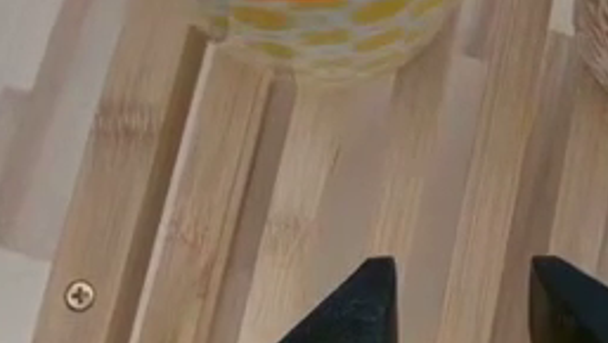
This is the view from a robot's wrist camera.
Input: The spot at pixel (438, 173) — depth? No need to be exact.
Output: Roughly 226 millimeters
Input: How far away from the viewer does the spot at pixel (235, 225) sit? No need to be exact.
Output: Roughly 228 millimeters
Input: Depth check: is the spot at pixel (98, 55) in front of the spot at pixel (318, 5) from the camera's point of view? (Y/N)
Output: N
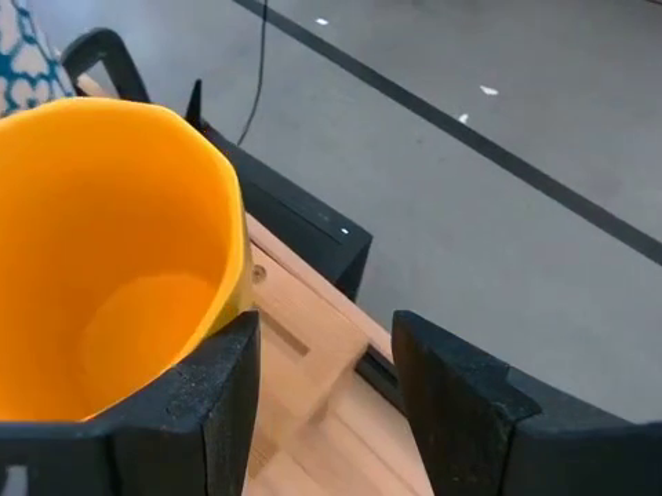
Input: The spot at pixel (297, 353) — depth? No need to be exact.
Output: Roughly 187 millimeters
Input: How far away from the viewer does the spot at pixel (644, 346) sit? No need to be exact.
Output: Roughly 1212 millimeters
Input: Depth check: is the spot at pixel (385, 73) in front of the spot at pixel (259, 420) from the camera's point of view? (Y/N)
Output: N
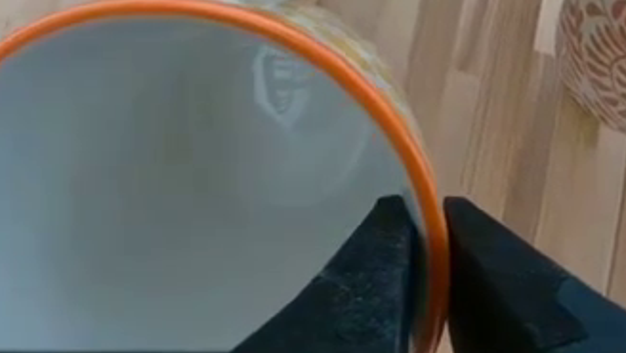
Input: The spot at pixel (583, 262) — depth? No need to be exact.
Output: Roughly 204 millimeters
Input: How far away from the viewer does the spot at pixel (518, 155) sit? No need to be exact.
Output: Roughly 208 millimeters
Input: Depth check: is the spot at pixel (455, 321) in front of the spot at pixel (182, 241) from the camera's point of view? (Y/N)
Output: Y
